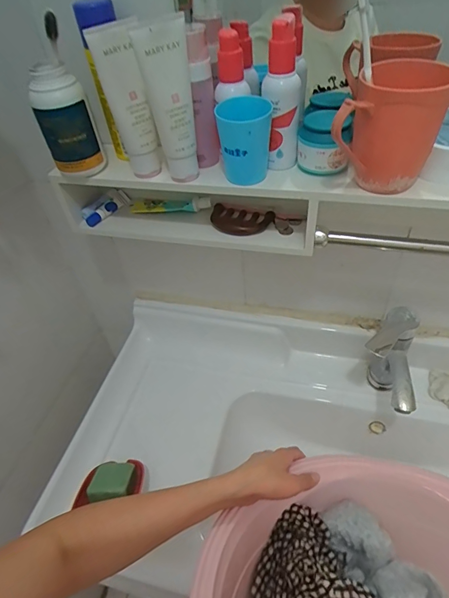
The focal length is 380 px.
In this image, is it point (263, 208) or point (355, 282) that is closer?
point (263, 208)

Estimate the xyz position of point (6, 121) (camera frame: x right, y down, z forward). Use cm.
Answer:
(-30.7, -24.9, 53.3)

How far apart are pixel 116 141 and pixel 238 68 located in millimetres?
193

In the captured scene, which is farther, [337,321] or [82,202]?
[337,321]

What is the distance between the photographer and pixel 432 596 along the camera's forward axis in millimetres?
430

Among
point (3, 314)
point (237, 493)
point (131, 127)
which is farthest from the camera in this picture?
point (3, 314)

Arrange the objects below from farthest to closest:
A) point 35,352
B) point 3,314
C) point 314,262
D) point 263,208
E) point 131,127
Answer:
point 35,352 > point 3,314 > point 314,262 > point 263,208 > point 131,127

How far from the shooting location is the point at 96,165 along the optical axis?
52.3 centimetres

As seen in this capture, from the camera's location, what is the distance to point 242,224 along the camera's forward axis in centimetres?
53.8

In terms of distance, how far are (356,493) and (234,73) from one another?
0.552m

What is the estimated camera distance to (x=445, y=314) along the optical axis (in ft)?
2.119

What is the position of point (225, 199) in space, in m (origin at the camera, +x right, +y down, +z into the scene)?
(0.001, -0.152, 0.580)

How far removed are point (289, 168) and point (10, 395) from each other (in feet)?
2.356

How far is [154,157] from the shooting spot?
1.612ft

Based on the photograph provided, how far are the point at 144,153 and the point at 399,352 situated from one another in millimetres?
476

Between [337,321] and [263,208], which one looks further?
[337,321]

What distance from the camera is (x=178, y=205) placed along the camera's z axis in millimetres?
587

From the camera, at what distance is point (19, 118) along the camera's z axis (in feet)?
1.854

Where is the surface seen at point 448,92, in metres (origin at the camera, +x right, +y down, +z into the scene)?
(0.205, -0.189, 0.348)

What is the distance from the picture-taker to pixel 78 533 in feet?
1.153

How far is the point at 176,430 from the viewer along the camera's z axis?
2.421ft

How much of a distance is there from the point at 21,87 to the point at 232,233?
0.316m

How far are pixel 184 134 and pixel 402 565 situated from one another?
56.6 cm
